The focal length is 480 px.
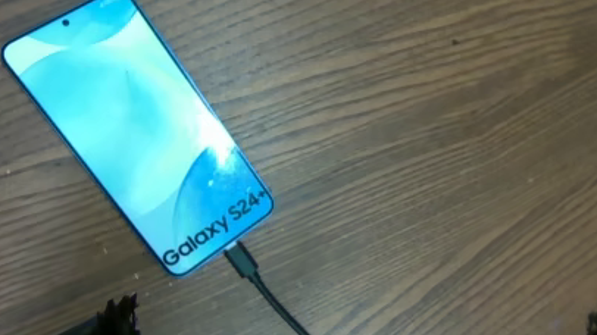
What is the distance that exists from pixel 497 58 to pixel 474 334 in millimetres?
211

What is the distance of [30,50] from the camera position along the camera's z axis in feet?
0.909

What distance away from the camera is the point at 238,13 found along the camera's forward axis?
0.307 meters

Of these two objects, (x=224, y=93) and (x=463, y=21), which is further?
(x=463, y=21)

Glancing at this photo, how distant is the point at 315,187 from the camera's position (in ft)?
1.042

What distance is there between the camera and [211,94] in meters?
0.304

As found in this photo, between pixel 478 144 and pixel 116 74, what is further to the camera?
pixel 478 144

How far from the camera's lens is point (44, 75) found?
0.914ft

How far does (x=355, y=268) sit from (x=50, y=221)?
0.183 meters

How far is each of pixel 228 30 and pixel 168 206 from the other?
0.373 ft

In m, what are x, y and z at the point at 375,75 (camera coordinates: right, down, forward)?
(0.054, -0.063, 0.327)

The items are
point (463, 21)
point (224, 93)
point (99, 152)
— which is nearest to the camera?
point (99, 152)

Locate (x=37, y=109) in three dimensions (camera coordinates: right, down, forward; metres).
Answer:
(-0.142, -0.032, 0.284)

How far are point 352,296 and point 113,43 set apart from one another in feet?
0.699

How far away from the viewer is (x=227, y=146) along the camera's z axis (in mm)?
298

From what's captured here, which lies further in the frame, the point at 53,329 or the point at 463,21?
the point at 463,21

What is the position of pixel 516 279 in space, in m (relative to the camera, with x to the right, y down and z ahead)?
(0.170, 0.088, 0.352)

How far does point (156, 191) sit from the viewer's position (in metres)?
0.291

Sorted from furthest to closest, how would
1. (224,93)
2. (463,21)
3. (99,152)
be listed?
1. (463,21)
2. (224,93)
3. (99,152)

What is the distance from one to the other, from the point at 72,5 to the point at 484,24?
27.3 centimetres

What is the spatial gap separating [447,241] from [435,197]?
0.034 meters

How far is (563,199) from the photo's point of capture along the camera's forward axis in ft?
1.187

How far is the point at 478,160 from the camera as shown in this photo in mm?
345
